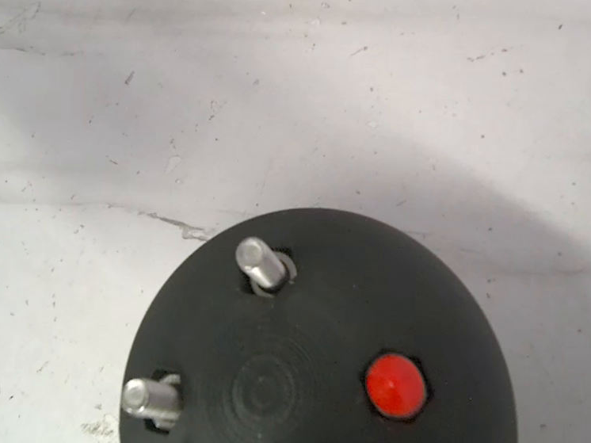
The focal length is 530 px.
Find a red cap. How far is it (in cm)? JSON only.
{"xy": [393, 380], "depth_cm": 10.5}
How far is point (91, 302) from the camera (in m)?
0.276
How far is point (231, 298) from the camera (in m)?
0.132
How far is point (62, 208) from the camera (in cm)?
30.1
